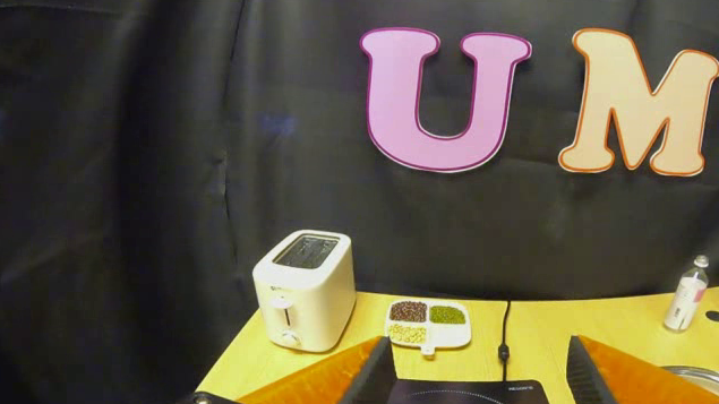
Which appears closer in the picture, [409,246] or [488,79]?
[488,79]

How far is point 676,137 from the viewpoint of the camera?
18.89 inches

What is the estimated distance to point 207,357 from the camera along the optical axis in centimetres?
75.0

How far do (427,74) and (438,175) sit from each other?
21.4 cm

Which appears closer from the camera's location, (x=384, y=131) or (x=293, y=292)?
(x=293, y=292)

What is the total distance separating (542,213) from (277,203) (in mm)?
532

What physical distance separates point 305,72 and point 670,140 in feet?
2.40

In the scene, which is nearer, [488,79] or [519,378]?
[519,378]

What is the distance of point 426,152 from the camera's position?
64.7cm

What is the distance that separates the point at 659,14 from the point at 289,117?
0.76 meters

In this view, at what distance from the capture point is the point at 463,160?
0.63 m

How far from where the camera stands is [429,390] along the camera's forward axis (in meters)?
0.41

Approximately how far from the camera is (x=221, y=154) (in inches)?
28.08

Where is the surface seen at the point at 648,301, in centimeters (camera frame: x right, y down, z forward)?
(61.4, 27.6, 58.8)

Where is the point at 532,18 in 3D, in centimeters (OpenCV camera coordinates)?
(27.7, -36.9, 50.2)

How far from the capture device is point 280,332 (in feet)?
1.76

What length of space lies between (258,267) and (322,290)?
104mm

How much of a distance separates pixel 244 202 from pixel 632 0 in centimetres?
88.3

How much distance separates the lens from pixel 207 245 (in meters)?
0.72

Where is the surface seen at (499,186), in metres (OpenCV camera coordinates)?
(0.258, -0.032, 0.630)

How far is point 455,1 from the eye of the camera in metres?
0.54
